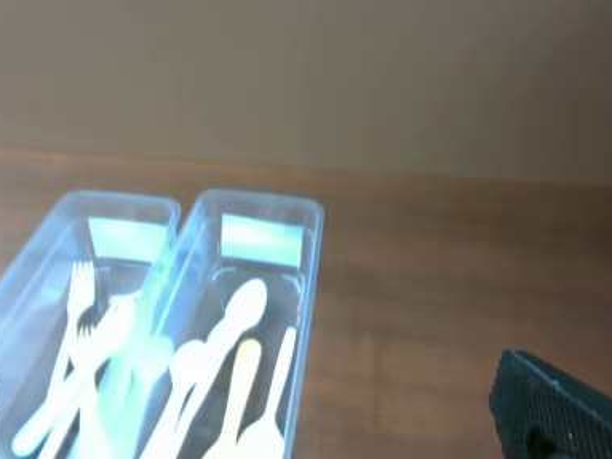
What two moves in the plane at right angles to the fingers would put the TCP in line with the white spoon located at x=262, y=442?
A) 1.6 cm to the right and 30.6 cm down
B) 1.6 cm to the right and 30.6 cm up

A)

Distance the end effector must still advance to come level with the white spoon located at x=262, y=442?
A) 40.9 cm
B) 23.1 cm

B)

